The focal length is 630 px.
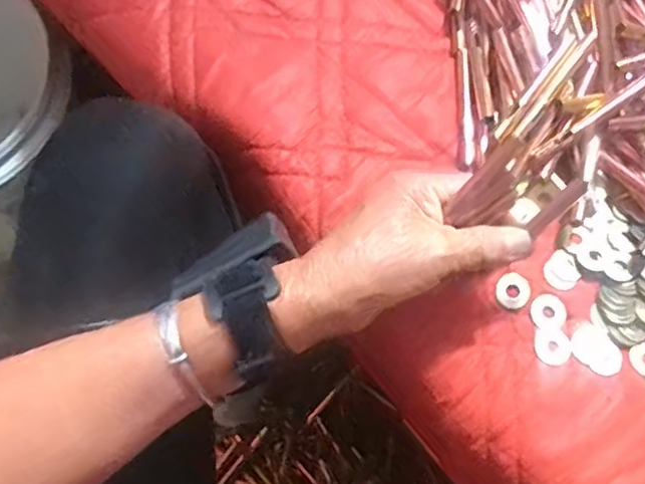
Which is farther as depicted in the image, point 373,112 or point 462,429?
point 373,112

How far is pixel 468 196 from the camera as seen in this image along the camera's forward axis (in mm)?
325

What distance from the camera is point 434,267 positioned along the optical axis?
306 millimetres

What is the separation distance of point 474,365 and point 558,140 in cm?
15.2

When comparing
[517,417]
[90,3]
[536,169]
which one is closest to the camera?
[517,417]

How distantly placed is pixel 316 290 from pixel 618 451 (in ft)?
0.683

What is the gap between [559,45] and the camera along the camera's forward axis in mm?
409

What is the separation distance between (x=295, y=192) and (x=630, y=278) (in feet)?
0.722

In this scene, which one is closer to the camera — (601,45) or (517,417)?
(517,417)

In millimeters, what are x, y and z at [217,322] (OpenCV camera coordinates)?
(-50, 39, 306)

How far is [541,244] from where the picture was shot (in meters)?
0.400

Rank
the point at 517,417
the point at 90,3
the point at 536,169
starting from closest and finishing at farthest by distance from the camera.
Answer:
the point at 517,417
the point at 536,169
the point at 90,3

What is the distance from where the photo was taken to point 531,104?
403mm

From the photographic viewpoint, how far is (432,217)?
31.9 cm

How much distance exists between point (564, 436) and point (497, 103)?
217 mm

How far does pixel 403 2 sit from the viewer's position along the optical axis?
465 mm

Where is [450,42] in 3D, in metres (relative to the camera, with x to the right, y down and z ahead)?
(0.093, -0.144, 0.452)

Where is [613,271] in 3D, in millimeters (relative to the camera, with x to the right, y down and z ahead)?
(185, 19, 391)

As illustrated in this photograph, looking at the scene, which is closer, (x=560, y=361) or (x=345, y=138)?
(x=560, y=361)

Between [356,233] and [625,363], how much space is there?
0.645 feet

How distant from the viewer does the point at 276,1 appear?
0.458m

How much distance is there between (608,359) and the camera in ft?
1.234

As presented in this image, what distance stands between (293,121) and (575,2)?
204 millimetres
